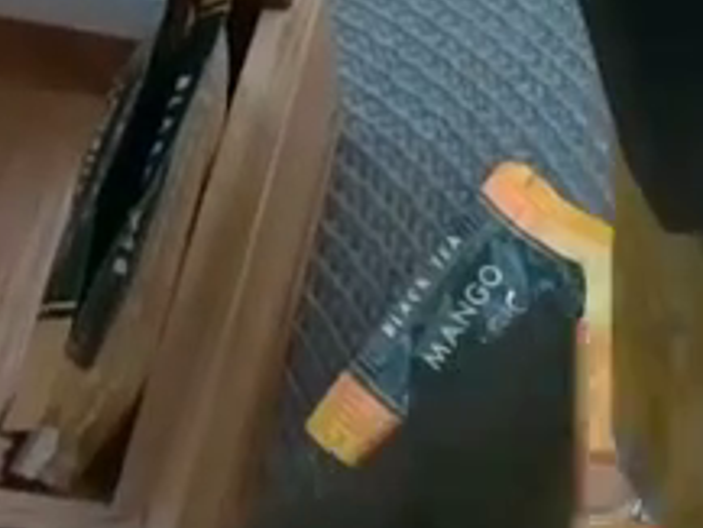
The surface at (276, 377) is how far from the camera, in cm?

18.4 cm

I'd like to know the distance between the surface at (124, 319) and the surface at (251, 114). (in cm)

3.6 cm

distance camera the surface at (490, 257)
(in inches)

7.6 in

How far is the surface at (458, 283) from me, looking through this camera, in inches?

7.5 in

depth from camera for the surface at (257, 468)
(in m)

0.179 m

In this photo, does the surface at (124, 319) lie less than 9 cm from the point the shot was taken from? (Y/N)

N

